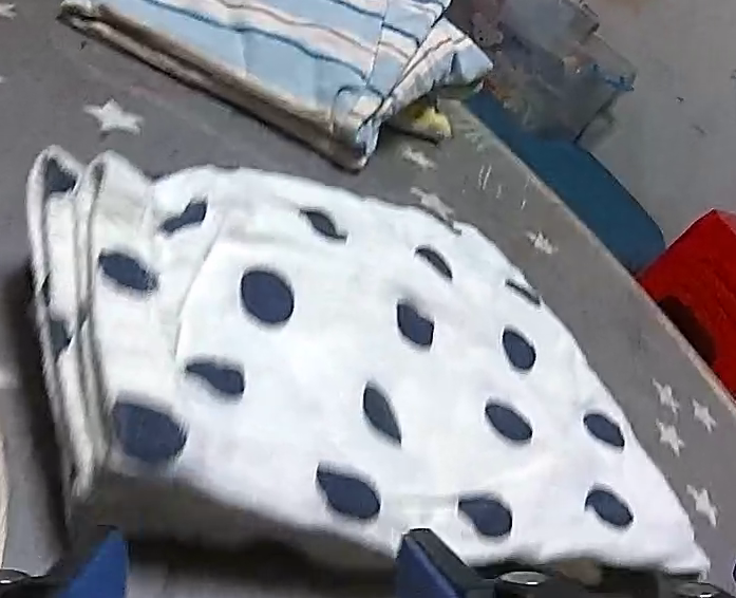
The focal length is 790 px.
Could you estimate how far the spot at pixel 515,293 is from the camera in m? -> 0.345 metres.
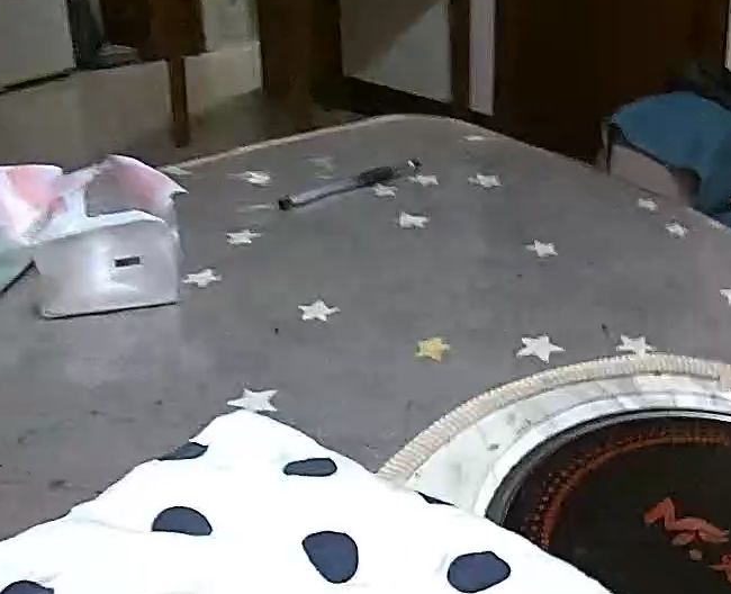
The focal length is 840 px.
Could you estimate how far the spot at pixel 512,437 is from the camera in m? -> 0.398 metres.
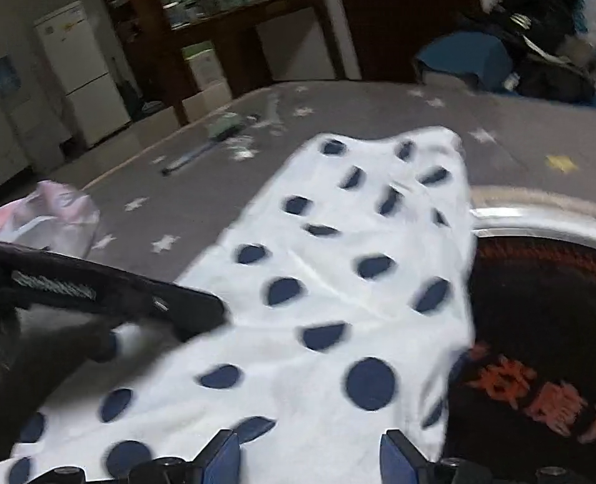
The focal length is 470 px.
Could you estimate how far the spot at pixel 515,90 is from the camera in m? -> 1.299 metres.
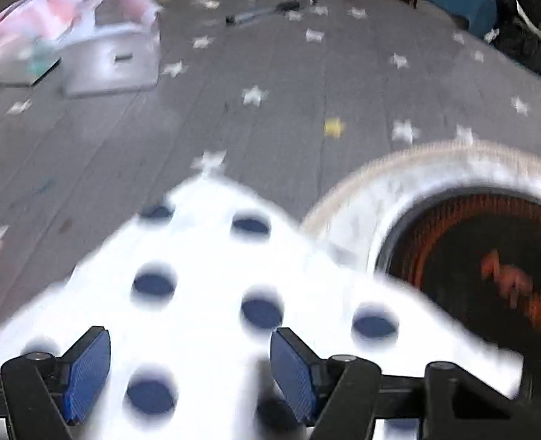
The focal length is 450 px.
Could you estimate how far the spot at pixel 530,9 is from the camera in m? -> 1.229 metres.
